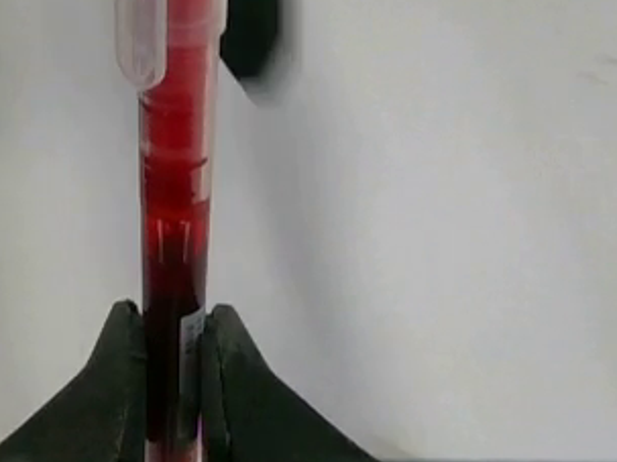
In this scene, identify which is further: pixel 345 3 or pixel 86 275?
pixel 345 3

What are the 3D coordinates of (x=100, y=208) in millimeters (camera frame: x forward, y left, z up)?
(527, 140, 15)

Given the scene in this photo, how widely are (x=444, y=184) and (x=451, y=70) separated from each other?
84mm

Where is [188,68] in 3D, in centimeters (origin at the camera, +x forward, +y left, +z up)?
(10.2, 1.6, 2.1)

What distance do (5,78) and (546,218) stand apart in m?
0.399

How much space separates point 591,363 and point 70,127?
0.367 meters

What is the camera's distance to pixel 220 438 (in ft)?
0.303

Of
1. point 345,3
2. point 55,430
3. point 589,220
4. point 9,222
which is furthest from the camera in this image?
point 345,3

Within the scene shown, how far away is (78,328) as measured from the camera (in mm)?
492

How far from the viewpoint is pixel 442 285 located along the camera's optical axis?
473 millimetres

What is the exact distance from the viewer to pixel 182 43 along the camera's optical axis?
0.101 m

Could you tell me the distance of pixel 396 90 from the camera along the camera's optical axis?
1.749 ft

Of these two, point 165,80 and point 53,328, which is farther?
point 53,328

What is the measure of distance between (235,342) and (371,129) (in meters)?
0.415

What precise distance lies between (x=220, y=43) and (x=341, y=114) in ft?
1.232

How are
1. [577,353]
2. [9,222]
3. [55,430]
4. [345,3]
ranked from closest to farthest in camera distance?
[55,430] < [577,353] < [9,222] < [345,3]

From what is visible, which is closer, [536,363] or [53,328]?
[536,363]

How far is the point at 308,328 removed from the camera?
18.58 inches

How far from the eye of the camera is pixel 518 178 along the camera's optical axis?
1.623 ft

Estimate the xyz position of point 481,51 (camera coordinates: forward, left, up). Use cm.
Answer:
(53.6, -11.0, 11.6)

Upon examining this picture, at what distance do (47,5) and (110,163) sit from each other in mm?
170

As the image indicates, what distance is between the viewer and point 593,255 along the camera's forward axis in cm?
46.8

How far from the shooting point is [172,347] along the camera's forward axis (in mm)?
121
